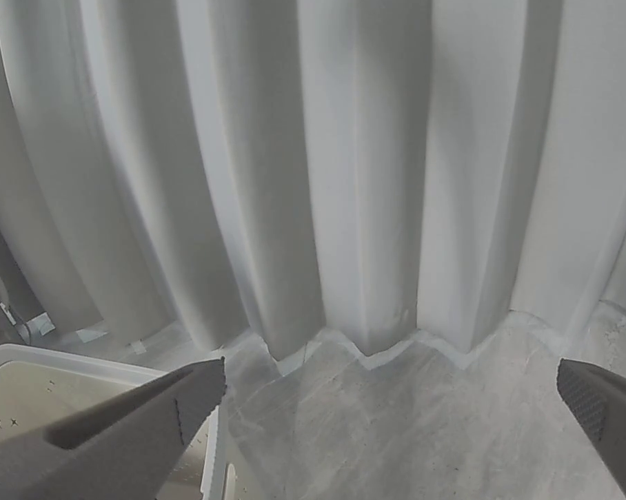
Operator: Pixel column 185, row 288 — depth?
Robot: 72.3 cm or so.
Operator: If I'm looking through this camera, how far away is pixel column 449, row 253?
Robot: Pixel column 449, row 253 sits about 63.4 cm away.
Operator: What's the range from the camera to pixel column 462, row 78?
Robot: Looks like 45.2 cm.
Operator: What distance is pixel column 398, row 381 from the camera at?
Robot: Depth: 72.8 cm.
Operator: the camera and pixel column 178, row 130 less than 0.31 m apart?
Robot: no
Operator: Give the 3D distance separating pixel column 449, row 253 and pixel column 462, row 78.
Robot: About 31.8 cm, straight-line.
